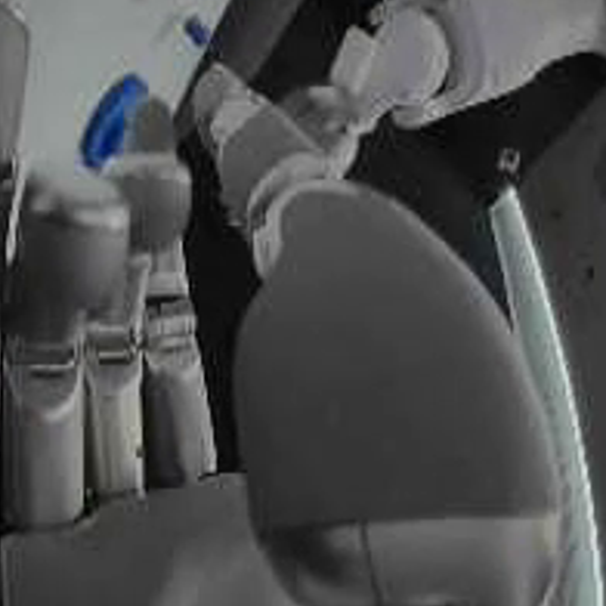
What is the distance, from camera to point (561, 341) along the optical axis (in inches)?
86.60

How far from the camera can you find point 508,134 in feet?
9.54

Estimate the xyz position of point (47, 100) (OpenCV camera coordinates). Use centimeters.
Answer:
(-12.7, -8.1, 17.1)

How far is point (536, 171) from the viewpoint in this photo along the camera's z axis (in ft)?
9.69

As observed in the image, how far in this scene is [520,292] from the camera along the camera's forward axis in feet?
8.66

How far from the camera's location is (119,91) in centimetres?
23.1

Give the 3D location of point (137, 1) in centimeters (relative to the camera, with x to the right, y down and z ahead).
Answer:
(-8.6, -13.2, 18.9)

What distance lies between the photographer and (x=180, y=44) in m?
0.29

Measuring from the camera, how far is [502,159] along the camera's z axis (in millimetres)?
3052

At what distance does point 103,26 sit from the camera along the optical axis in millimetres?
175

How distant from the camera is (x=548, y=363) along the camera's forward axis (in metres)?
2.22
